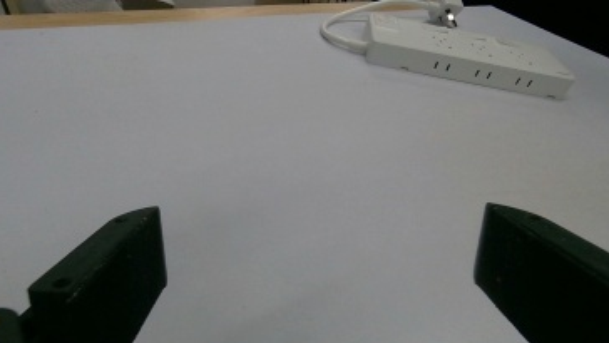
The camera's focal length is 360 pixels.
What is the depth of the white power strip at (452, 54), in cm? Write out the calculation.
Real span ≈ 21.7 cm
Opposite edges: (366, 36), (574, 80)
Apparent span = √((574 - 366)² + (80 - 36)²) = 213 px
Depth = focal length · real span / apparent span = 360 · 21.7 / 213 = 36.7 cm
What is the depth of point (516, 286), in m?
0.080
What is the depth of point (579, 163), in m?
0.301
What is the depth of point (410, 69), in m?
0.382
